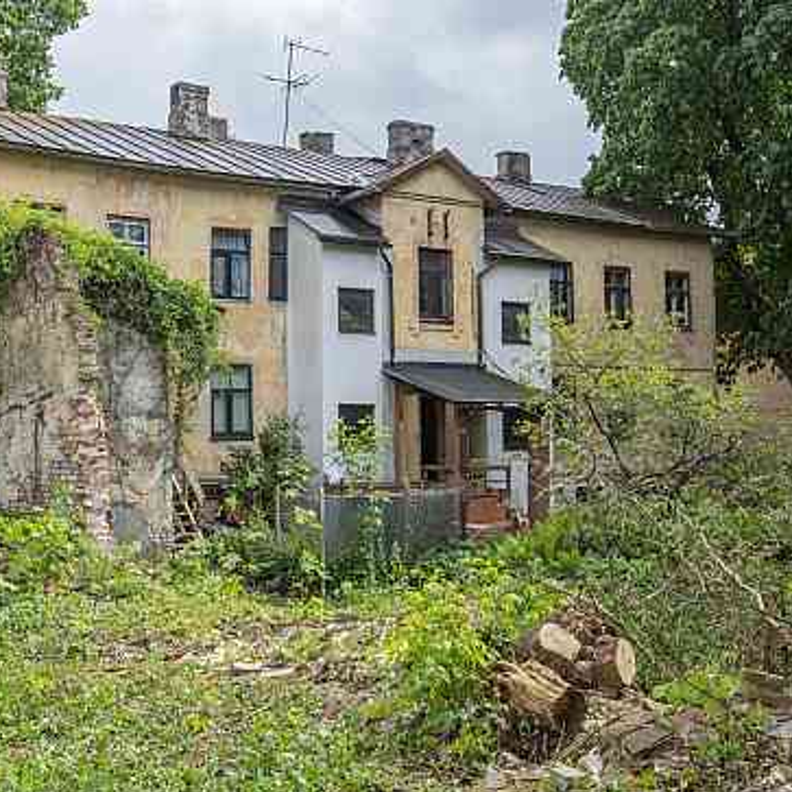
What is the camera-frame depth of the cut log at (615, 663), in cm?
630.5
